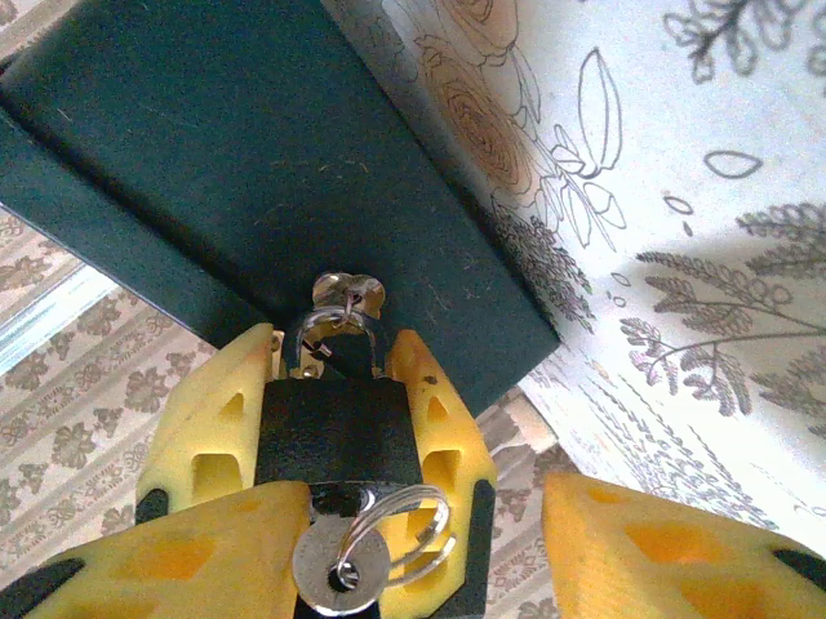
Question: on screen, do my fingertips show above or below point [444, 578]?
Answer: Above

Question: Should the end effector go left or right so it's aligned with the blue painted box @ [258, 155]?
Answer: Left

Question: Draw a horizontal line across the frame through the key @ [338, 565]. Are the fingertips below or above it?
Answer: Above

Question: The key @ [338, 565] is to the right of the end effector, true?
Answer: No

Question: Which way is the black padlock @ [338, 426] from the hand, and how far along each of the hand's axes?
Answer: Left 0.017m; up 0.007m; forward 0.013m

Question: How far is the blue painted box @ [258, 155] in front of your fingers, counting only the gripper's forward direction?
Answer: 0.045m

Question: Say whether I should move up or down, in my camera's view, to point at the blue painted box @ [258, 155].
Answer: Up

